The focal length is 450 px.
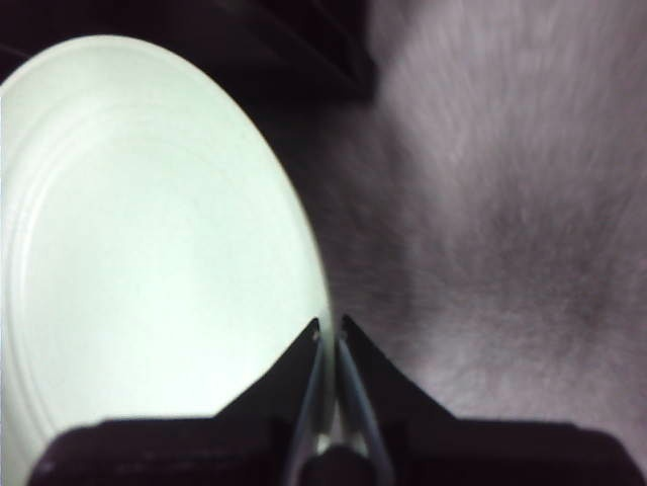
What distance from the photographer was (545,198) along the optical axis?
0.15 m

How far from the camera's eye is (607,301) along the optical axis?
139 mm

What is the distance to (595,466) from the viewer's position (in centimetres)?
5.4

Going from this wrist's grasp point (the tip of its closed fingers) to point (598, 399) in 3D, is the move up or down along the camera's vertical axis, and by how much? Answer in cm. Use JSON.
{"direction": "down", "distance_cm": 2.2}

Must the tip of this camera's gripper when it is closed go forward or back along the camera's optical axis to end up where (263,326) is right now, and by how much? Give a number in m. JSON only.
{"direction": "forward", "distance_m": 0.025}

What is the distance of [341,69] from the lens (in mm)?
142

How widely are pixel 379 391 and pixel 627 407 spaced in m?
0.09

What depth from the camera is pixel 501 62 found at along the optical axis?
152mm

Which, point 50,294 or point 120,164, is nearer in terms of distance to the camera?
point 120,164

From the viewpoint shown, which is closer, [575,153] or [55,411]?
[575,153]

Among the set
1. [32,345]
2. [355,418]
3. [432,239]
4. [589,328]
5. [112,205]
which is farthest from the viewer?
[32,345]

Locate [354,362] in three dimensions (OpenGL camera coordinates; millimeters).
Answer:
(5, -27, -101)

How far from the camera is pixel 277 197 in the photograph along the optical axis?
155 millimetres

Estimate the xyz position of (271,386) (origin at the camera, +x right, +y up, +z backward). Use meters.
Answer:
(-0.012, -0.029, -0.091)

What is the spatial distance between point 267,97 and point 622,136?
0.12 m

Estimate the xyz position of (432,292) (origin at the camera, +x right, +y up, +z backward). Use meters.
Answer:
(0.036, -0.018, -0.163)

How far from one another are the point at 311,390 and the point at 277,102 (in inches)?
4.90

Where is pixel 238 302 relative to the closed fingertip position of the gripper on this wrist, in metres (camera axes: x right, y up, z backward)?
(-0.033, 0.004, -0.030)

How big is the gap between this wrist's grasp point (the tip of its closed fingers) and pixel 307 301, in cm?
2.0

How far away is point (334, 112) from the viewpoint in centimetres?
17.8

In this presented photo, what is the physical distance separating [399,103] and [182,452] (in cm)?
14.3

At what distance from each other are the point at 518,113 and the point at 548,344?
7.5 centimetres

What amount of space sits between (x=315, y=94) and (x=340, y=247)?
58 millimetres

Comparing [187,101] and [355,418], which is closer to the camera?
[355,418]

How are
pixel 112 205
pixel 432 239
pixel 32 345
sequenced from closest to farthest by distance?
pixel 432 239, pixel 112 205, pixel 32 345

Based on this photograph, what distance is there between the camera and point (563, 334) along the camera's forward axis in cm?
14.4

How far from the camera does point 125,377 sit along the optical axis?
0.19 metres
